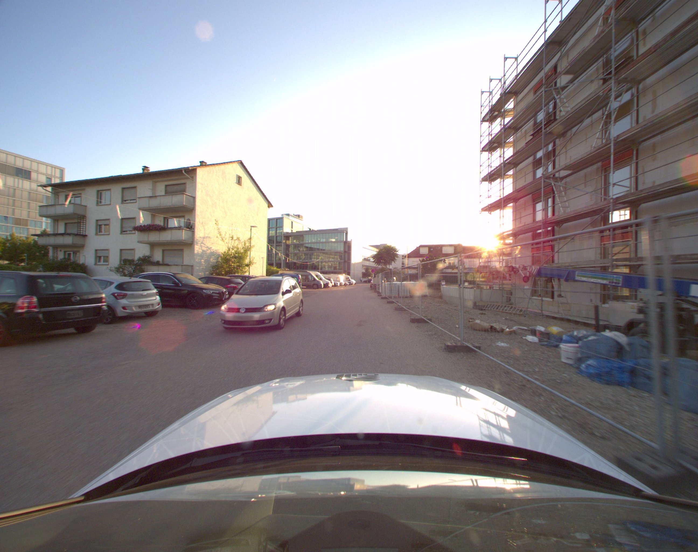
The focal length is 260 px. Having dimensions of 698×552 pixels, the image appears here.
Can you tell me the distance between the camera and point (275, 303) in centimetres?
782

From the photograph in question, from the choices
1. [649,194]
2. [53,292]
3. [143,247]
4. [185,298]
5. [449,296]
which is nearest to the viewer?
[53,292]

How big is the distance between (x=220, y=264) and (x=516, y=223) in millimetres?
23317

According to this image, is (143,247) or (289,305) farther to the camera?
(143,247)

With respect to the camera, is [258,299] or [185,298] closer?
[258,299]

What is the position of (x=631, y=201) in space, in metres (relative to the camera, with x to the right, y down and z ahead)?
(9.06, -2.35, 8.51)

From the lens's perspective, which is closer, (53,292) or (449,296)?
(53,292)

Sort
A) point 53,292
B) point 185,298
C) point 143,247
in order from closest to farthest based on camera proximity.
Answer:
1. point 53,292
2. point 185,298
3. point 143,247

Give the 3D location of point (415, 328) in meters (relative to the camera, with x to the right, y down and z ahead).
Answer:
(1.82, 1.57, 7.67)

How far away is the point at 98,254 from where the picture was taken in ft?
79.9

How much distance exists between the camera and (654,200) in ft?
27.1

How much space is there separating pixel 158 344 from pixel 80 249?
2968 centimetres

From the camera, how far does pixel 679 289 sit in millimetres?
5132

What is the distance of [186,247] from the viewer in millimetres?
21698

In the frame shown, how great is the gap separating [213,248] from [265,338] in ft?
64.5

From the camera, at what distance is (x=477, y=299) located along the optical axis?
1625 cm

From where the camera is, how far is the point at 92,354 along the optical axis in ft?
17.1

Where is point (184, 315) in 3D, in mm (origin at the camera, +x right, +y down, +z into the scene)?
(-6661, 1601, 10295)

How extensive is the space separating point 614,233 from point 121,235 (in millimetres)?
33443

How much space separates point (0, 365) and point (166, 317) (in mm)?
5372

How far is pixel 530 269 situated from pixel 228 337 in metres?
10.1

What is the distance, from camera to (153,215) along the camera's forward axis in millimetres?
22769

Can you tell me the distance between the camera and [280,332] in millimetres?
7309
